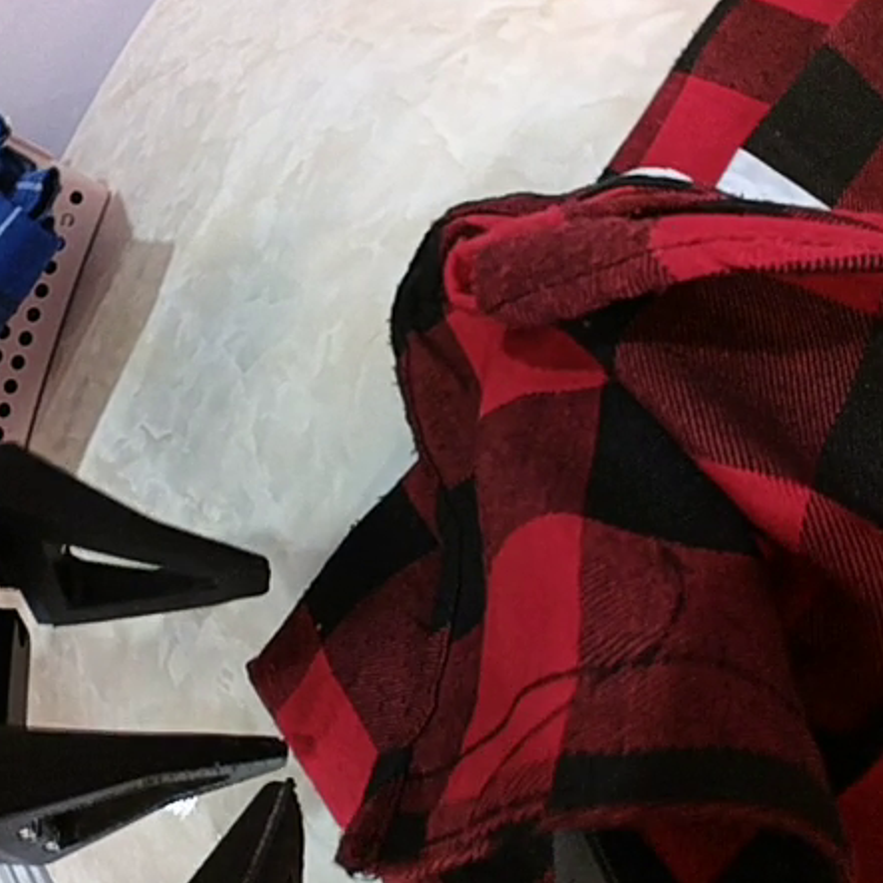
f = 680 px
Would a gripper entering from the right border of the photo reach the plaid shirt at pixel (698, 585) sooner than one entering from the left border?
Yes.

To slide the plaid shirt at pixel (698, 585) to the horizontal centre of the photo, which way should it move, left or right?
Left.

